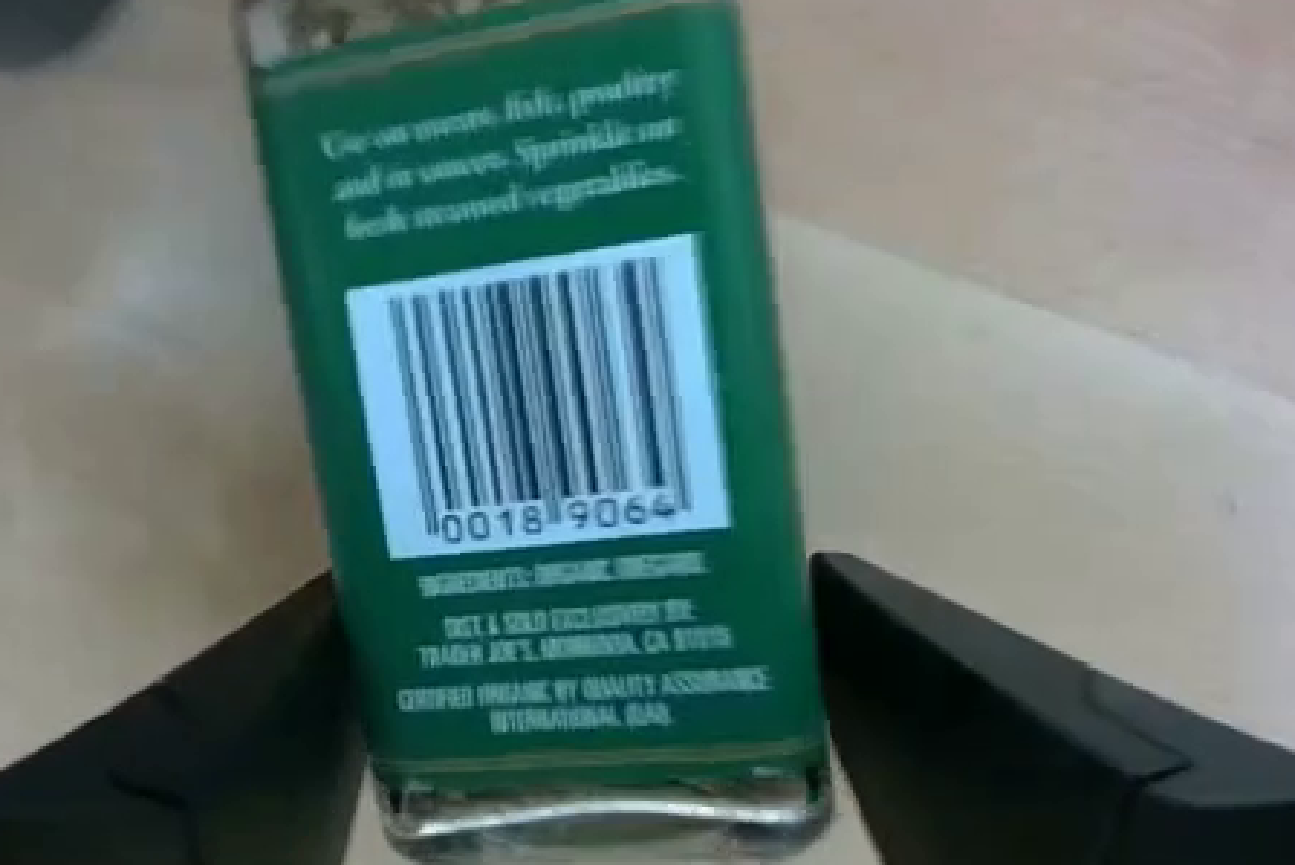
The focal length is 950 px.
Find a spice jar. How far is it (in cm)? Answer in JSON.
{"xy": [501, 79], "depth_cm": 7.2}
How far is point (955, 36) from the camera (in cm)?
10.6
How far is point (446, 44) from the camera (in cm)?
7.3
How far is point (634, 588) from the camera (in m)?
0.078
